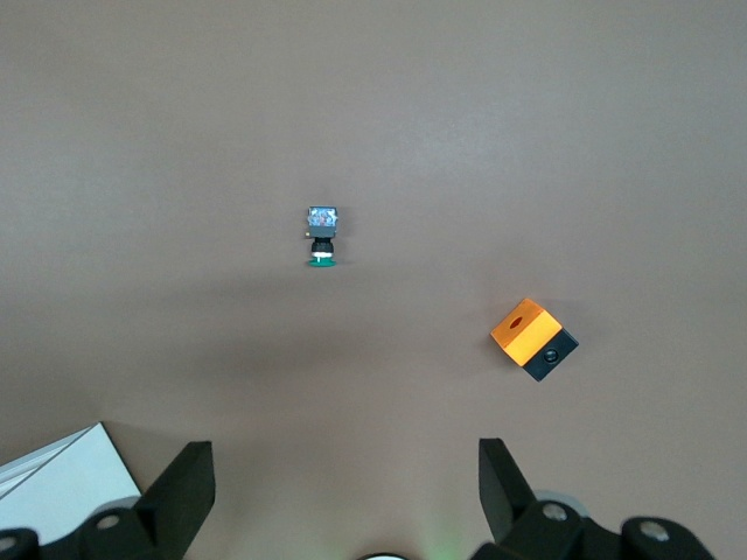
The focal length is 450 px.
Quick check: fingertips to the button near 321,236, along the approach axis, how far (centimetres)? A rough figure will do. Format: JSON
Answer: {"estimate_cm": 43}
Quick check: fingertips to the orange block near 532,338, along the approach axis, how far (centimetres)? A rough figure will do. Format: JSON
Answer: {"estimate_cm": 39}
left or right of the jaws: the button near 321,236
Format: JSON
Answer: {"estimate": "left"}
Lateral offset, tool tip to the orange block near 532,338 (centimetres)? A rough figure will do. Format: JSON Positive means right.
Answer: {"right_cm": 21}
